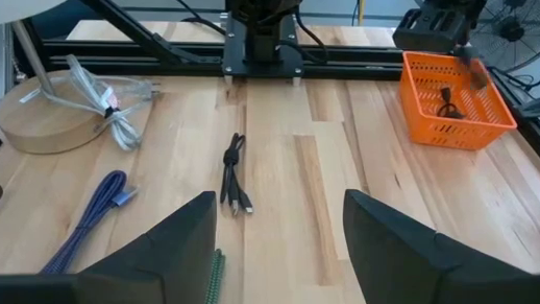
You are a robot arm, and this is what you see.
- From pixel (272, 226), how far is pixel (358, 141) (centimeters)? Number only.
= 17.8
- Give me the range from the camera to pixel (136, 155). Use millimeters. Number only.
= 418
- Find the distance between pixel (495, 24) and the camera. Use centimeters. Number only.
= 189.8
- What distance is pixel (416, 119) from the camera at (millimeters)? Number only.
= 453
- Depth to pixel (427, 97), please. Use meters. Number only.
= 0.532
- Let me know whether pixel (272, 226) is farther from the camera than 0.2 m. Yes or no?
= yes
